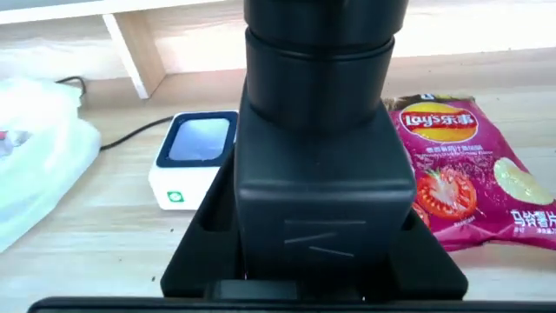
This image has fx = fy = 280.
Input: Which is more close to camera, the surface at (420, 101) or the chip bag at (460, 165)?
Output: The chip bag at (460, 165)
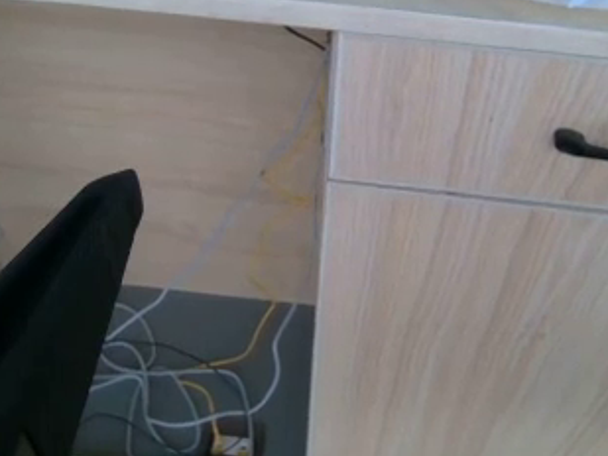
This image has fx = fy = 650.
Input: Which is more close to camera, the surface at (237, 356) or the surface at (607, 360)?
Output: The surface at (607, 360)
